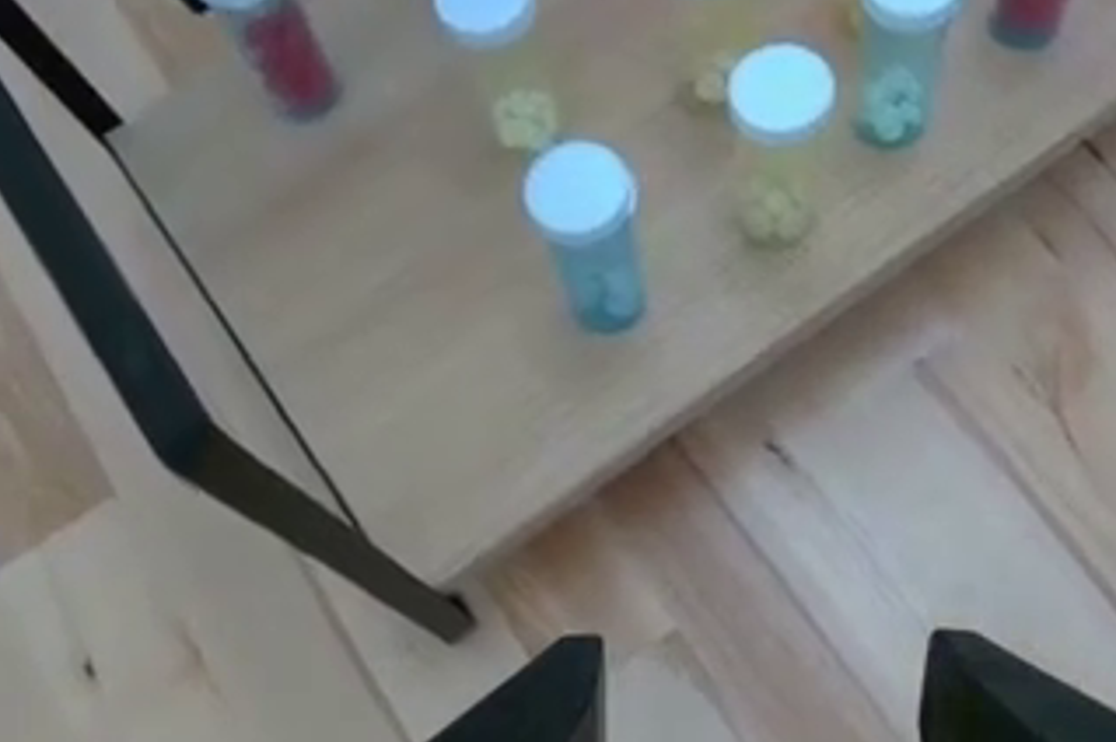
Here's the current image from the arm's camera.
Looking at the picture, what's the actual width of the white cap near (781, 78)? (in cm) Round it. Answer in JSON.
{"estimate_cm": 3}
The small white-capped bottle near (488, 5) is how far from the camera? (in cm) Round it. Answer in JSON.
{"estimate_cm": 30}
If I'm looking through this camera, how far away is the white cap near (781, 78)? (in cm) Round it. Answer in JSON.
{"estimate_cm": 29}
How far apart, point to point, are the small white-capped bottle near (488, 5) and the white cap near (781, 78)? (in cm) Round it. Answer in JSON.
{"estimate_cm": 8}
